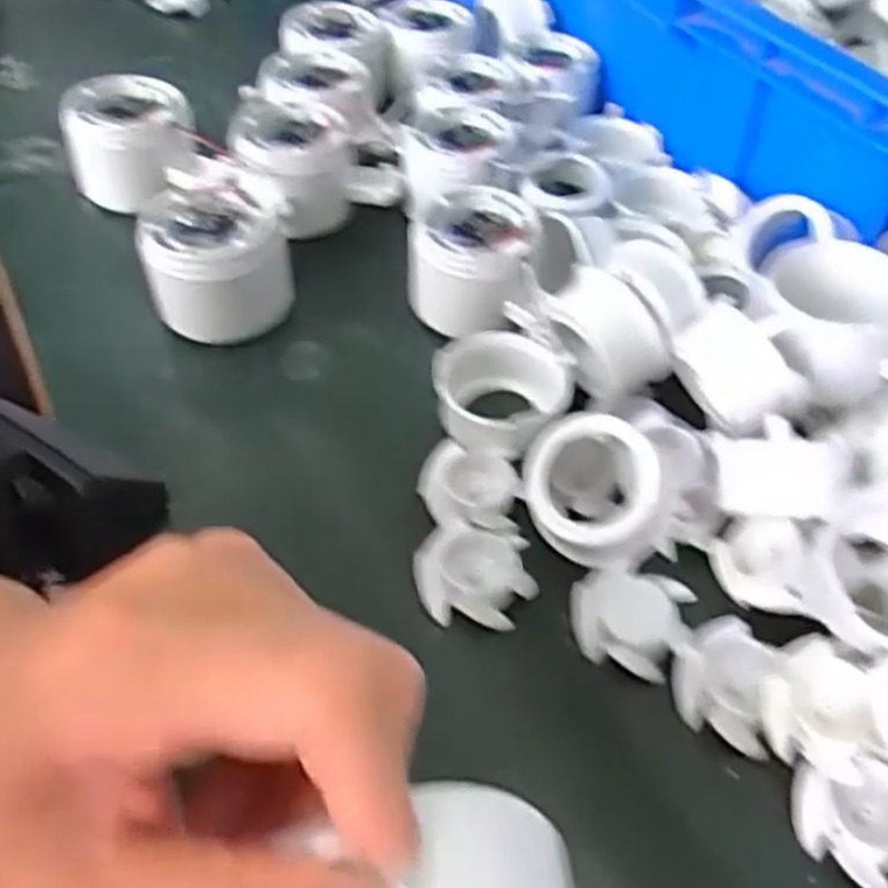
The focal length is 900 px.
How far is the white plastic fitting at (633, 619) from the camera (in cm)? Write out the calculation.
Opposite edges: (570, 595), (687, 637)
True size ≈ 4.4 cm
Size in pixels = √((687 - 570)² + (637 - 595)²) = 124 px
Depth = focal length · true size / size in pixels = 900 · 4.4 / 124 = 31.9 cm
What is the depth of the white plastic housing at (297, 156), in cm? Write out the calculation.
Opposite edges: (292, 101), (292, 240)
True size ≈ 7.2 cm
Size in pixels = 240 - 101 = 139 px
Depth = focal length · true size / size in pixels = 900 · 7.2 / 139 = 46.6 cm
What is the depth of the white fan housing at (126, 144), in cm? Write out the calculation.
Opposite edges: (126, 73), (126, 215)
True size ≈ 7.4 cm
Size in pixels = 215 - 73 = 142 px
Depth = focal length · true size / size in pixels = 900 · 7.4 / 142 = 46.9 cm
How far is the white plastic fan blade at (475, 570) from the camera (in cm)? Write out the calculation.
Opposite edges: (414, 579), (534, 579)
True size ≈ 4.3 cm
Size in pixels = 534 - 414 = 120 px
Depth = focal length · true size / size in pixels = 900 · 4.3 / 120 = 32.2 cm
